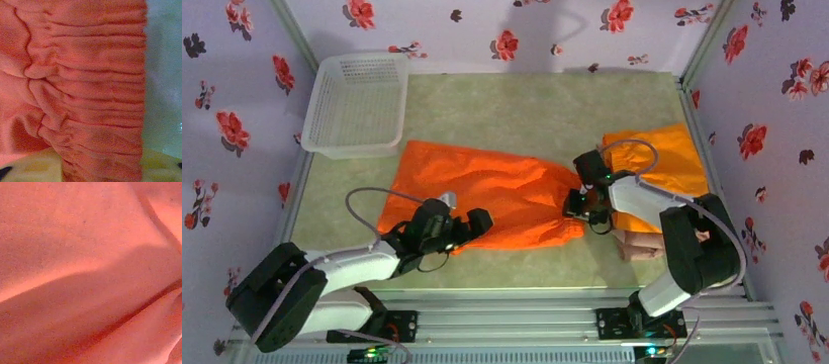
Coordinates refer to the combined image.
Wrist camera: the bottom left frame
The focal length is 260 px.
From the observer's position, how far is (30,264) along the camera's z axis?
0.409 ft

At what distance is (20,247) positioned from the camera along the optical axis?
121 mm

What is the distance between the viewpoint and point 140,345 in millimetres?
186

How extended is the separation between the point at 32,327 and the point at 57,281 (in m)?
0.029

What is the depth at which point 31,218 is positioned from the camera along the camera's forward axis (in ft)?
0.410

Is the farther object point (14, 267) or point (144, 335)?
point (144, 335)

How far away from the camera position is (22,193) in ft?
0.398

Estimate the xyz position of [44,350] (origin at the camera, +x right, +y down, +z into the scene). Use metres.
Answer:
(-0.025, 0.042, 0.139)

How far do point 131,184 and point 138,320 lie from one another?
10.1cm

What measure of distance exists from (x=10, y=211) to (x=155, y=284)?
0.143 metres

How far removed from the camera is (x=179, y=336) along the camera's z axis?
0.220 metres

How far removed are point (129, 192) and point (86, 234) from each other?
0.168 feet

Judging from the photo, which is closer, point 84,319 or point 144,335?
point 84,319

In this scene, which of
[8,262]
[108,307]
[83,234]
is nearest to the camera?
[8,262]

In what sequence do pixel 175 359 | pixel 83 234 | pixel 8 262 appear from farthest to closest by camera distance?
pixel 175 359 > pixel 83 234 > pixel 8 262

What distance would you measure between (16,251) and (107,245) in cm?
7.1

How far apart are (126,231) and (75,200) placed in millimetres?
54

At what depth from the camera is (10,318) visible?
0.122m

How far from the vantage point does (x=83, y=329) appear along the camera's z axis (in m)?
0.161

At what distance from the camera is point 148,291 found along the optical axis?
0.213 meters

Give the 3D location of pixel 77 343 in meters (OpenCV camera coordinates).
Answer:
(-0.008, 0.042, 0.156)

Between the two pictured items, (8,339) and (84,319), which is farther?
(84,319)

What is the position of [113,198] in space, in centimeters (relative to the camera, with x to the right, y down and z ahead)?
(1.4, -4.9, 17.0)
